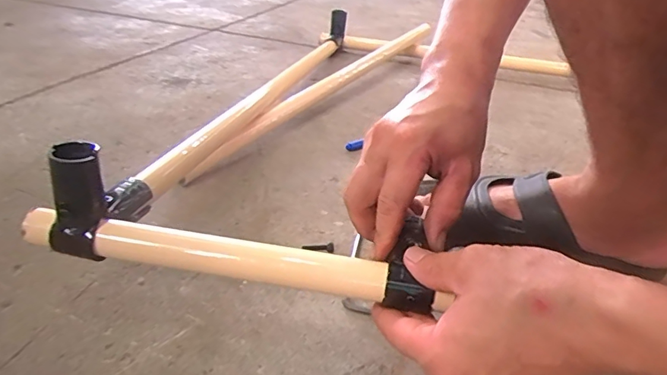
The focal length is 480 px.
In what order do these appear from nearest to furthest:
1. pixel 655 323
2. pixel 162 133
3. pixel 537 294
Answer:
pixel 655 323
pixel 537 294
pixel 162 133

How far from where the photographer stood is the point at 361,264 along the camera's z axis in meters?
0.33

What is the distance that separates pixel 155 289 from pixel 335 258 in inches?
6.90

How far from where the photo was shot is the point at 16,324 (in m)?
0.38

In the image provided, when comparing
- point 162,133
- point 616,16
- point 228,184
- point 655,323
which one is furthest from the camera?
point 162,133

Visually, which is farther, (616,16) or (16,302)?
(16,302)

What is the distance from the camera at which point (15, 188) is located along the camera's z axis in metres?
0.56

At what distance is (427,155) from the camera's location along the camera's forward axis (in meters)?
0.33

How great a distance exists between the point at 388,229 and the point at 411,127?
75mm

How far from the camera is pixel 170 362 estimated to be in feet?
1.14

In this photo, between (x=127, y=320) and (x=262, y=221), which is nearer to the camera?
(x=127, y=320)

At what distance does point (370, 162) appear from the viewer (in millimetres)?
346

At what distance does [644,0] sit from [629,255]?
0.799ft

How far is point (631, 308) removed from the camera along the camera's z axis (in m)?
0.21

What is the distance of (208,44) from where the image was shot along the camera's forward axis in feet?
3.53

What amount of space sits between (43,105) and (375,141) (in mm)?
671

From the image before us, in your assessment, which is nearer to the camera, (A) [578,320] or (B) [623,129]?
(A) [578,320]

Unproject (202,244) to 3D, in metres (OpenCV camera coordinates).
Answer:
(-0.096, 0.042, 0.349)

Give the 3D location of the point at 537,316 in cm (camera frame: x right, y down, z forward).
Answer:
(9.8, 6.2, 22.7)

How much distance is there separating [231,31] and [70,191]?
96.3 centimetres

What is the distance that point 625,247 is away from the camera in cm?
42.0

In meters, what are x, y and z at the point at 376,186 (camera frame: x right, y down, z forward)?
(0.032, -0.001, 0.347)

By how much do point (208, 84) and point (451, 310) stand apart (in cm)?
70.8
